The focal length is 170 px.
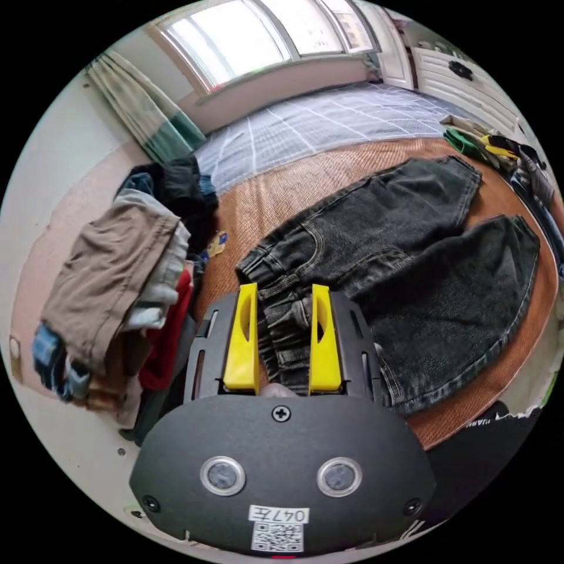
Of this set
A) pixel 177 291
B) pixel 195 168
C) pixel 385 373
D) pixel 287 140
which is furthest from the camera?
pixel 287 140

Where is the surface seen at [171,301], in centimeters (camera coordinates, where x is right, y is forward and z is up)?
(-29.0, 37.0, -3.9)

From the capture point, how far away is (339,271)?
0.48 metres

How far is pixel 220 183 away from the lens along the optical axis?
1.07 meters

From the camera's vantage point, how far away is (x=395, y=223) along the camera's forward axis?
0.47m

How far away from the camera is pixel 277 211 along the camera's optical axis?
746 millimetres

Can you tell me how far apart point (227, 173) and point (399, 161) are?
4.104 ft

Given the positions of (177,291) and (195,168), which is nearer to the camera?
(177,291)

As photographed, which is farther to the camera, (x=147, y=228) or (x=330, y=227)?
(x=330, y=227)

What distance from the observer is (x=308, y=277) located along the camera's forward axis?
493mm

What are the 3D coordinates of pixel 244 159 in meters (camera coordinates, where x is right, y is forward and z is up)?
(-0.342, 1.149, 1.089)

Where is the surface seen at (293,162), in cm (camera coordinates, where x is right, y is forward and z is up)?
(6.1, 89.0, 79.8)

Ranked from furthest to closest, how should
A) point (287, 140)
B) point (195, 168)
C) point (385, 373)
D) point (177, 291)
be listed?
point (287, 140) → point (195, 168) → point (177, 291) → point (385, 373)

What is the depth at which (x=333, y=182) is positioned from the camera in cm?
71.6

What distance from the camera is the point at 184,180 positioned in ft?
1.98

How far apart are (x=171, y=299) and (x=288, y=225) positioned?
0.48 m

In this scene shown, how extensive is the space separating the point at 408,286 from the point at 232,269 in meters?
0.63

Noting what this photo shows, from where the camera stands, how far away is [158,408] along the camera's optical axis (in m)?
0.34

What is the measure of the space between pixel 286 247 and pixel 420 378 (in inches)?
22.61

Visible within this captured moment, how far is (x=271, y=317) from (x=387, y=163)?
1024mm

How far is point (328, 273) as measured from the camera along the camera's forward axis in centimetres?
48.5

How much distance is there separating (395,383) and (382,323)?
0.16 meters

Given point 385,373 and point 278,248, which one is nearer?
point 385,373
